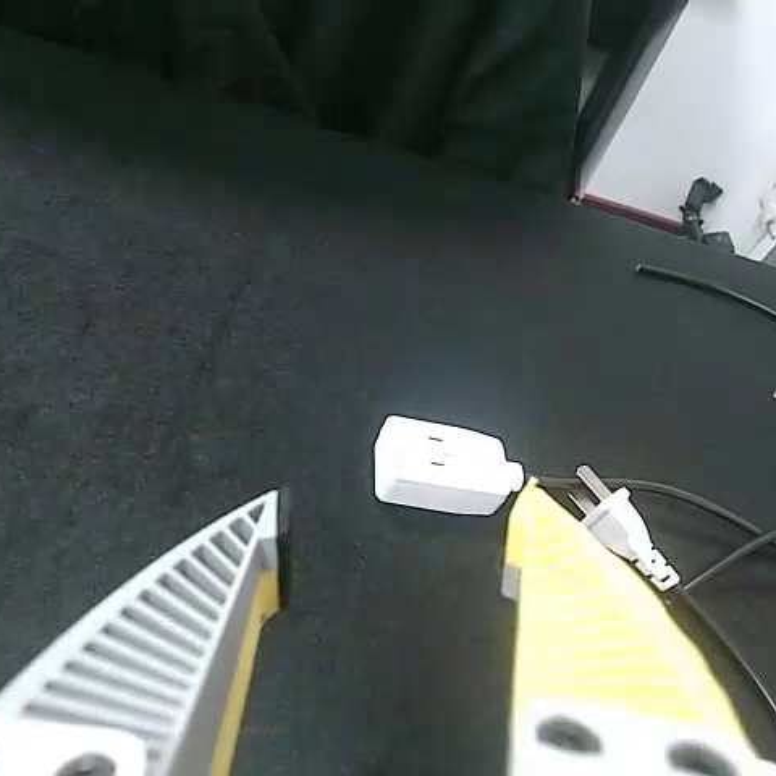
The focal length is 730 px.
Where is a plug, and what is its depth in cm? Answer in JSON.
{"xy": [435, 468], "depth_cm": 26.9}
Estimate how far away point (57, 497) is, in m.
0.252
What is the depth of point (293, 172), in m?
0.403
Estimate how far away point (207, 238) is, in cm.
35.3
